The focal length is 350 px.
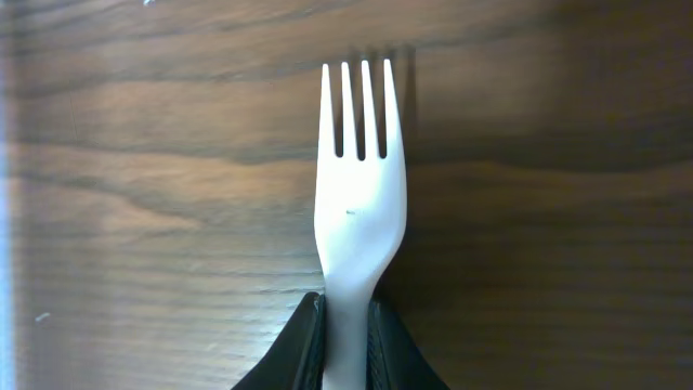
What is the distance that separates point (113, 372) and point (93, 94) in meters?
0.100

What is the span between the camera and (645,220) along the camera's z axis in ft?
0.264

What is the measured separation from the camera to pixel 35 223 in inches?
5.26

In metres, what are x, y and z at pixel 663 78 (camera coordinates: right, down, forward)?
(0.073, -0.026, 0.079)

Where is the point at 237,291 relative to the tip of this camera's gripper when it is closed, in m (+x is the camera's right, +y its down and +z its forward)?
(-0.033, -0.004, 0.016)

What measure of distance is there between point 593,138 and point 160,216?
5.04 inches

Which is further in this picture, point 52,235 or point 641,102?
point 52,235

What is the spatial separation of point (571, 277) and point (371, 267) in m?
0.048

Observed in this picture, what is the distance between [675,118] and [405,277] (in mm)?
72

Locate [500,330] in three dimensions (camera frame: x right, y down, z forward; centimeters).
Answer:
(4.0, 3.5, 8.9)

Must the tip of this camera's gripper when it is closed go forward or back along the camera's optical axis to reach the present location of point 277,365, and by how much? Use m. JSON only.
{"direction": "back", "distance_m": 0.033}

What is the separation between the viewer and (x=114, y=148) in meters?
0.123

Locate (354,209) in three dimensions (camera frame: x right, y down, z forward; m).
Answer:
(0.003, 0.004, 0.089)

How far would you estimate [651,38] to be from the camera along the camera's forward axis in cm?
8.0

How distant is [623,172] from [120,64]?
155mm

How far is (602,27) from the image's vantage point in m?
0.082

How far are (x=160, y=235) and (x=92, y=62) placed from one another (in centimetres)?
6.8

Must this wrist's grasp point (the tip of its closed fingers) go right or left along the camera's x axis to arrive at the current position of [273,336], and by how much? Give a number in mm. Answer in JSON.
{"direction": "left", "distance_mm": 21}

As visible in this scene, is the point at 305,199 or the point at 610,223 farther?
the point at 305,199

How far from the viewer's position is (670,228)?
79 mm

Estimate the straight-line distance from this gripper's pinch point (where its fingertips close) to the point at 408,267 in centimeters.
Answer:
2.3

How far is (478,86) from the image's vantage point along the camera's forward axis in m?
0.090

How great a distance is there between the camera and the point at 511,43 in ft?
0.288

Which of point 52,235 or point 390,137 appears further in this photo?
point 52,235

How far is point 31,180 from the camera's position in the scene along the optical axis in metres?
0.134
